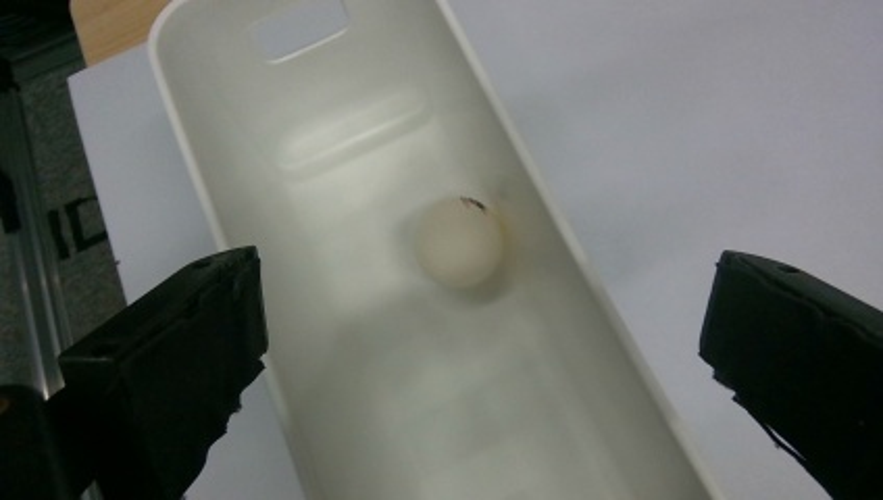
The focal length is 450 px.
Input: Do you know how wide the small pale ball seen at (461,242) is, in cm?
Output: I'd put it at 4.5cm.
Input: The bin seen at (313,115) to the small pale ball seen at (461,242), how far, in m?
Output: Around 0.100m, point to point.
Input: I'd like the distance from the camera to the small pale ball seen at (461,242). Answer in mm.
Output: 219mm or so.
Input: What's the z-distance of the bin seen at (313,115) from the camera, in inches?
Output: 9.1in.
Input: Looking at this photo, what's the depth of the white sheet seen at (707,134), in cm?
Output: Somewhere near 22.7cm.
